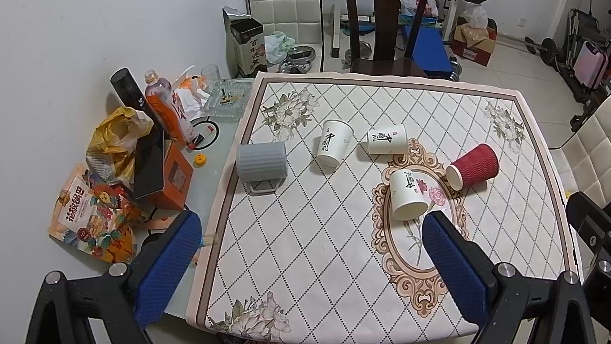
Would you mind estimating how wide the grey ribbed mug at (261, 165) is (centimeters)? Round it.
11 cm
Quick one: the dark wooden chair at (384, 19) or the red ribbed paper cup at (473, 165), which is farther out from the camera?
the dark wooden chair
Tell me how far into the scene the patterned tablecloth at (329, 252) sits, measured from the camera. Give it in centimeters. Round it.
49 cm
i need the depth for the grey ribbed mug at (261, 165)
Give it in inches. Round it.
22 in
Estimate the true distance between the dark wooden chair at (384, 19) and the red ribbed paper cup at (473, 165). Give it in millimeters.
985 mm
